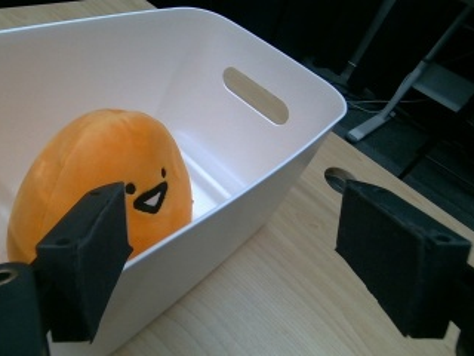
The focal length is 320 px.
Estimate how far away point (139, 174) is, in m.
0.172
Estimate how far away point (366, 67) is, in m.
1.839
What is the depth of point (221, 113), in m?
0.336
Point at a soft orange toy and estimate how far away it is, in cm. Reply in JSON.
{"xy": [114, 146], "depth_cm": 16.5}
